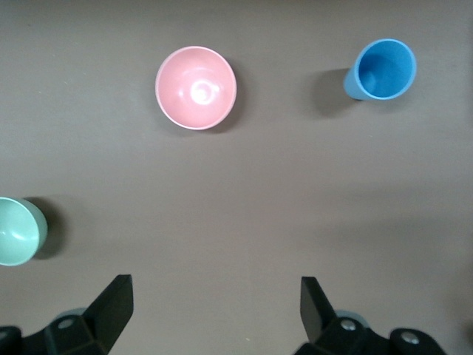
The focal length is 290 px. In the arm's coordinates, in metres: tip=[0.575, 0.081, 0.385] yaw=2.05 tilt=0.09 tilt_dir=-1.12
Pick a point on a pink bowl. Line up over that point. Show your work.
Pink bowl: pixel (196, 83)
Going straight down, the gripper lands at: (248, 186)
Error right in the image ~ -0.094 m
Error up in the image ~ 0.192 m
Image right, in the arm's axes = (cos(yaw), sin(yaw)) = (cos(2.05), sin(2.05)) = (-0.461, 0.887)
Image up, in the arm's axes = (-sin(yaw), cos(yaw)) = (-0.887, -0.461)
Move = error right * image right + error up * image up = -0.094 * (-0.461, 0.887) + 0.192 * (-0.887, -0.461) = (-0.127, -0.172) m
Target = tip + move = (0.575, 0.081) + (-0.127, -0.172) = (0.448, -0.091) m
Distance to move = sqrt((-0.127)**2 + (-0.172)**2) = 0.214 m
Lined up to begin with (within 0.02 m)? 0.214 >= 0.02, so no
